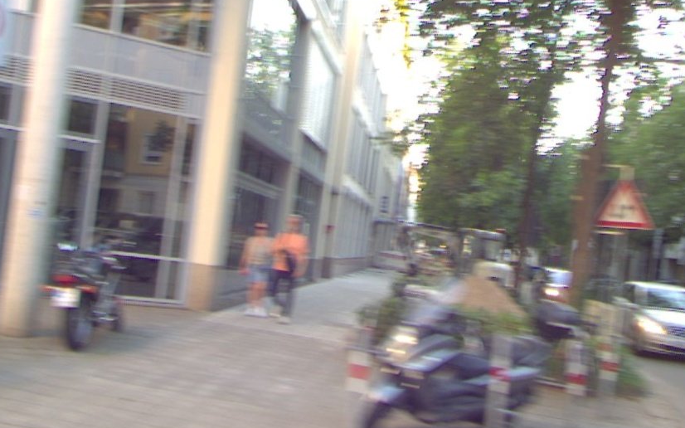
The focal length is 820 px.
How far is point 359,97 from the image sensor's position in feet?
105

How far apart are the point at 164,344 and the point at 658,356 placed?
12657mm

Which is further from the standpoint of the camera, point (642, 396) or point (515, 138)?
point (515, 138)

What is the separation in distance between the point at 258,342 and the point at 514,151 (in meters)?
15.4

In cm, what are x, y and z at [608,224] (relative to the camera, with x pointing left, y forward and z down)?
(-416, 1282, 16)

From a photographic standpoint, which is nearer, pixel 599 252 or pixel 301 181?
pixel 599 252

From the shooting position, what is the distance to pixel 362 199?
39.4 metres

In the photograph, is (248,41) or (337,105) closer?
(248,41)

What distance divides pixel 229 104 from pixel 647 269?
2393 inches

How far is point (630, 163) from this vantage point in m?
44.1

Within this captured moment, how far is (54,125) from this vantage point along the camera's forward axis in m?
8.96

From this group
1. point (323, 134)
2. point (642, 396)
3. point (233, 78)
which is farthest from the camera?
point (323, 134)

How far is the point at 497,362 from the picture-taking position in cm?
683

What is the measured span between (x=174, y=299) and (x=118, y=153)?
9.83m

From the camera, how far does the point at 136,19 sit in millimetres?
14587

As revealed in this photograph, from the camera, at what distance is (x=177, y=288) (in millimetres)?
14437

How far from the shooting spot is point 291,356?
10.0 metres

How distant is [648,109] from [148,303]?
35.8 meters

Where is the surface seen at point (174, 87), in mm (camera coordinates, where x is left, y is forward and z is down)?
(2688, 13112, -1944)

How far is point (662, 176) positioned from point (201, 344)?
30.7 m

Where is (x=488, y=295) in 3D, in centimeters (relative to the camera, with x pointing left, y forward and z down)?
(-277, 1555, 150)

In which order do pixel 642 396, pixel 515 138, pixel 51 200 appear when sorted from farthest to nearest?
1. pixel 515 138
2. pixel 642 396
3. pixel 51 200

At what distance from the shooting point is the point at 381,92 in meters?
42.9
